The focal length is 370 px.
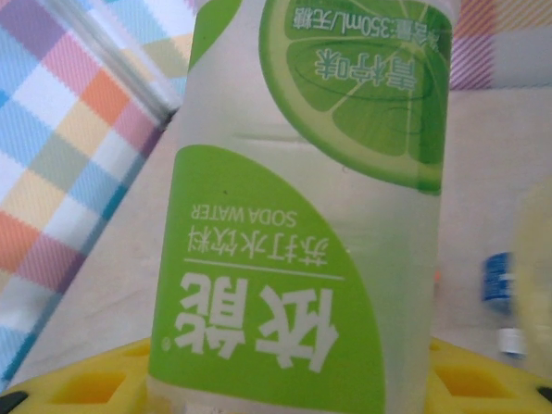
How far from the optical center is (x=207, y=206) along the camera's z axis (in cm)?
6.2

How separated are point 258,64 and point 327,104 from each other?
14 mm

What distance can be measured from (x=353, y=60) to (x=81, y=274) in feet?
2.46

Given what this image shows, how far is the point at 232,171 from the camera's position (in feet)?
0.20

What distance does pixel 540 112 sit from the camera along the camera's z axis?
1.543 ft

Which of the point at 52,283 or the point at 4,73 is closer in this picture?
the point at 4,73

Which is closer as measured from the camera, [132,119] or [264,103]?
[264,103]

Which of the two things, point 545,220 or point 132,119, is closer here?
point 545,220

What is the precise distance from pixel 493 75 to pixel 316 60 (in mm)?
569

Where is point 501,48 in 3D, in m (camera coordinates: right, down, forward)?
(0.297, -0.209, 0.482)

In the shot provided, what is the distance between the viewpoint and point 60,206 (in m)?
0.71

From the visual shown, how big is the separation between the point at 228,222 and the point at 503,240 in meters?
0.43

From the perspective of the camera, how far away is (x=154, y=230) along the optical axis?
2.176 ft

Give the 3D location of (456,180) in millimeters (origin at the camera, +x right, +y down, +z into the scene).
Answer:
(231, -34, 468)

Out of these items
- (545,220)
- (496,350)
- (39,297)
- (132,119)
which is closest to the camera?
(545,220)

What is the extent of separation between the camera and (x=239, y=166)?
0.06m

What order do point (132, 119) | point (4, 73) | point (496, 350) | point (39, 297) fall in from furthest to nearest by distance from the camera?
point (132, 119), point (39, 297), point (4, 73), point (496, 350)

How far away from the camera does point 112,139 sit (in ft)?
2.62

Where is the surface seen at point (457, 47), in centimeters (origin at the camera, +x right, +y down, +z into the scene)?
(24.9, -21.8, 50.1)

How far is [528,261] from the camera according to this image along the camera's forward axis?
137 mm

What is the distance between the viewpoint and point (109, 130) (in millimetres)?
790

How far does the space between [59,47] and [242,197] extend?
0.81 metres

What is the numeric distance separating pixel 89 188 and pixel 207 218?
798 mm
